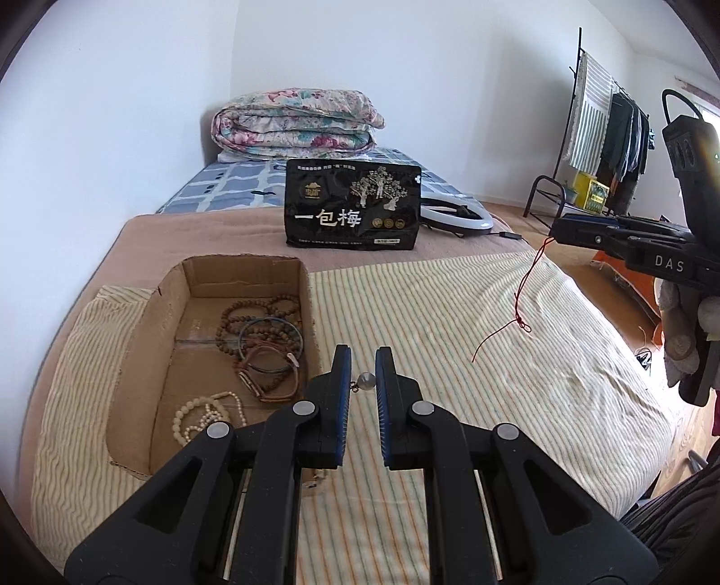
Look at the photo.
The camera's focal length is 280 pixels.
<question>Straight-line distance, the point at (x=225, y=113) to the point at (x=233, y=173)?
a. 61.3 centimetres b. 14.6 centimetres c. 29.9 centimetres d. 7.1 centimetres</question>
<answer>c</answer>
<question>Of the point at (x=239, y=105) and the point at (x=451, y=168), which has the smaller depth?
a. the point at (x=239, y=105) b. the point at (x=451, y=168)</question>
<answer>a</answer>
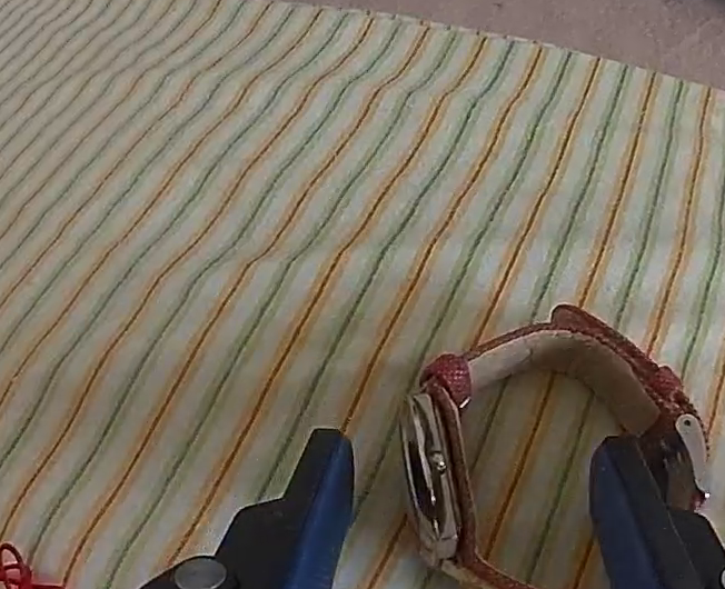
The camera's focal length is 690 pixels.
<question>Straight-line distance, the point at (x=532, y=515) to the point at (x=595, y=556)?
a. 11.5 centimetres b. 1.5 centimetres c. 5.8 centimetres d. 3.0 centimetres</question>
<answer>b</answer>
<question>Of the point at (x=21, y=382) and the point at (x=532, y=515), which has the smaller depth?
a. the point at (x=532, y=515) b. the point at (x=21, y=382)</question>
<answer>a</answer>
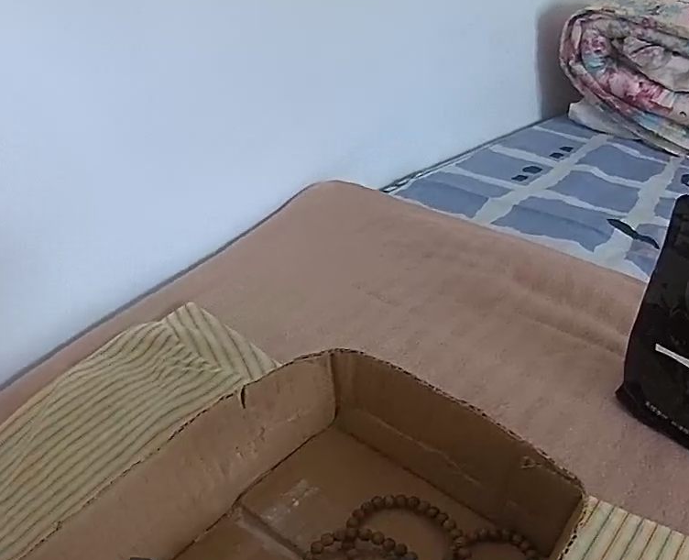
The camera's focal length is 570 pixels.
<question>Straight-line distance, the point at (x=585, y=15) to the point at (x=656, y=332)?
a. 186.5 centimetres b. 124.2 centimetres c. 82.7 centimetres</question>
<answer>c</answer>
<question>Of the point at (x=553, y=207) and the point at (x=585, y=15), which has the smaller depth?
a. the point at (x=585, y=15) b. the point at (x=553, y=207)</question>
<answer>b</answer>
